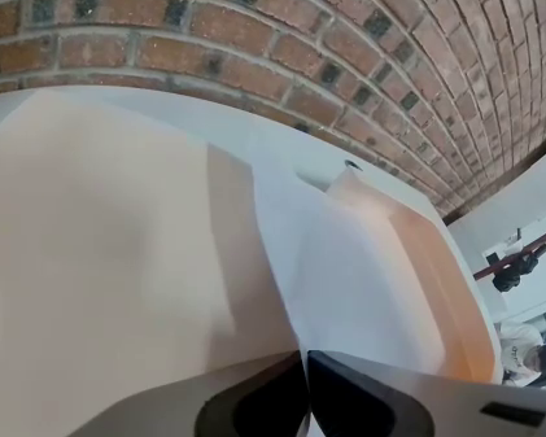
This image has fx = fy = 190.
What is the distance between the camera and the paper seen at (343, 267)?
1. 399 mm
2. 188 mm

2

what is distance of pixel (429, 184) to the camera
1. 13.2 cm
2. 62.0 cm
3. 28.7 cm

2

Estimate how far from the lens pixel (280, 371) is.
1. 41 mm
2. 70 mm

2

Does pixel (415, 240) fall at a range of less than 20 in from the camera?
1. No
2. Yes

2

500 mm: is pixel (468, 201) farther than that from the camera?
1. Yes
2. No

1

